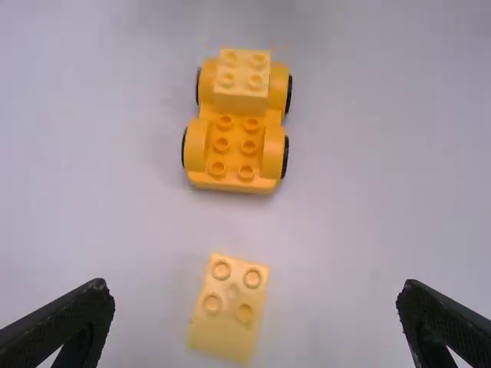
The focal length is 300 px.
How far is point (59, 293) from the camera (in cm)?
16.1
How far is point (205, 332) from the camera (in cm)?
14.0
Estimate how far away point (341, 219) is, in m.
0.183
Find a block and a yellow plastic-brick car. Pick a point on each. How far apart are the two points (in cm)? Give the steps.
Block: at (229, 310), depth ≈ 14.2 cm
Yellow plastic-brick car: at (234, 149), depth ≈ 17.4 cm
Gap across the image ≈ 8.0 cm
Depth gap = 17.4 − 14.2 = 3.2 cm
Total distance = √(gap across the image² + depth gap²) = √(8.0² + 3.2²) = 8.6 cm
